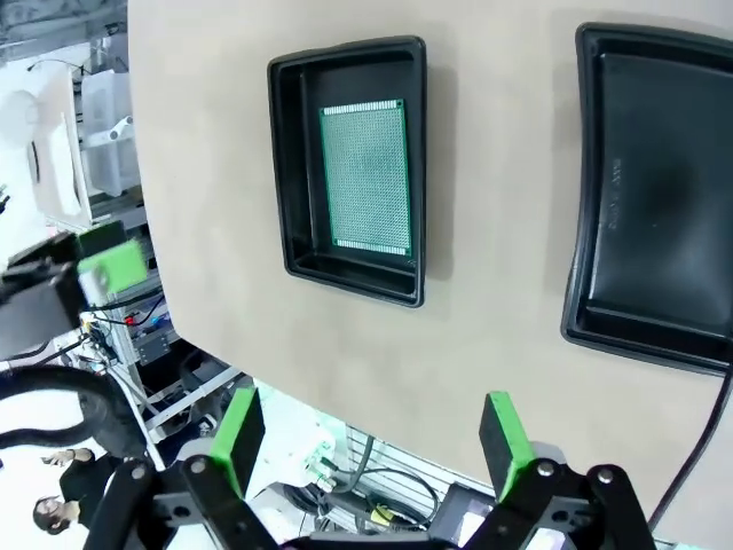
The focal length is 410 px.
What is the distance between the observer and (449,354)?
33.4cm

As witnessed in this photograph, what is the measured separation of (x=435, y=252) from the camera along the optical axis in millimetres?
307

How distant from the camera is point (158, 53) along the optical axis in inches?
16.55

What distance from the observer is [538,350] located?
0.28 meters

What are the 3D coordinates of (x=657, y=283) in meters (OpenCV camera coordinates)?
(0.185, -0.001, 0.214)

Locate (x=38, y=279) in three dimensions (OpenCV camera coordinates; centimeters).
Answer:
(-17.3, -0.3, 16.8)

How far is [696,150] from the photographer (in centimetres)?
17.3

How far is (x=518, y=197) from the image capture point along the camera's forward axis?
0.833 ft

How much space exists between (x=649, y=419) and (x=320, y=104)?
1.180 feet

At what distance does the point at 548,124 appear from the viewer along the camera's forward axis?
0.22m

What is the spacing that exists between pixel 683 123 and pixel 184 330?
683 millimetres

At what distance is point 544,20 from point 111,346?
1.79 metres

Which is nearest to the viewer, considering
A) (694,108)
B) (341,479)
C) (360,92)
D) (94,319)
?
(694,108)

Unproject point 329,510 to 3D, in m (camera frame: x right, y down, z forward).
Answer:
(-0.086, 0.531, 0.866)

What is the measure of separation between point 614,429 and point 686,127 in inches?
8.73

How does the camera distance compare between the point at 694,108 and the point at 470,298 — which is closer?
the point at 694,108

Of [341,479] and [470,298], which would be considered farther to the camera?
[341,479]

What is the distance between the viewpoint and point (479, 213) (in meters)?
0.27

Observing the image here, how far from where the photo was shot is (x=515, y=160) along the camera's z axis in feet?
0.81

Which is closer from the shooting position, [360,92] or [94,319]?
[360,92]

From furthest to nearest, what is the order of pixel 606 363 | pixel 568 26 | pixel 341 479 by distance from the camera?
pixel 341 479
pixel 606 363
pixel 568 26

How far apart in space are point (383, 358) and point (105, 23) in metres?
2.56

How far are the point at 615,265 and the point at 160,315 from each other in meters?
1.87
